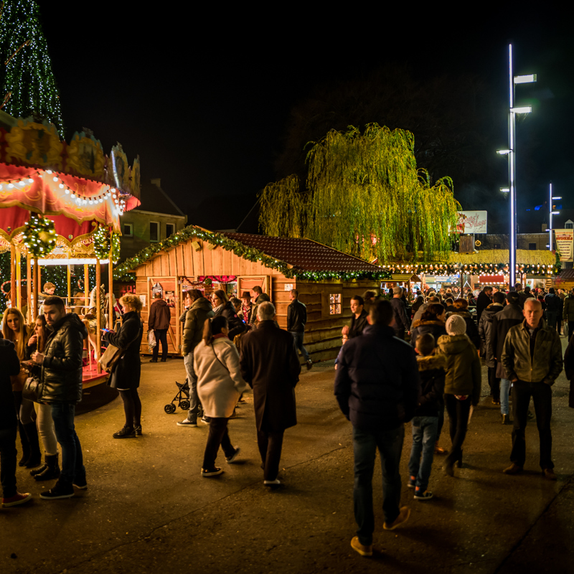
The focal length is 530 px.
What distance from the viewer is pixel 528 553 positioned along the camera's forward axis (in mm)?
3773

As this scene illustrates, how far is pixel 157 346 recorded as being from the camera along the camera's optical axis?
13852 mm

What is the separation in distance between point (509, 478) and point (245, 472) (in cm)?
268

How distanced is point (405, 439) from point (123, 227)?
30813 mm

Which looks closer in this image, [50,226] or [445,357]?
[445,357]

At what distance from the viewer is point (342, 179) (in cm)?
2253

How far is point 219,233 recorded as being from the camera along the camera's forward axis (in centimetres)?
1409

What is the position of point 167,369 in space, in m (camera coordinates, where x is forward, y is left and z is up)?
(12.60, 2.83, -1.95)

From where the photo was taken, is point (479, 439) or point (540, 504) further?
point (479, 439)

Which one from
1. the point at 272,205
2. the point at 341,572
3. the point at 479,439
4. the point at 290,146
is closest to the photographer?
the point at 341,572

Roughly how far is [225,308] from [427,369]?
4.31m

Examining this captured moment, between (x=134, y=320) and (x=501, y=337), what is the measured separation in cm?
508

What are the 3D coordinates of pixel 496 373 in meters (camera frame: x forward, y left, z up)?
(7.57, -2.98, -1.23)

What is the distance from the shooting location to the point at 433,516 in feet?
14.6

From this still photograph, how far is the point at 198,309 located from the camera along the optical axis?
24.2 ft

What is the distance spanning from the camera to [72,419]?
5.07 m

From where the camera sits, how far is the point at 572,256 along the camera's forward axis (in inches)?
1390

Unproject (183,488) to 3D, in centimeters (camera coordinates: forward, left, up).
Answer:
(512, 100, -194)

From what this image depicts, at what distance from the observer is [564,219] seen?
234ft

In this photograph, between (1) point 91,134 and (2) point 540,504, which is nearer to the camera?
(2) point 540,504

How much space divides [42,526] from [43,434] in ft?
3.89

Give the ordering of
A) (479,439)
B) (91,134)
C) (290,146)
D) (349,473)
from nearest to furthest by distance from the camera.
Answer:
(349,473), (479,439), (91,134), (290,146)

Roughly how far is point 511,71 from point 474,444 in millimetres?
13031
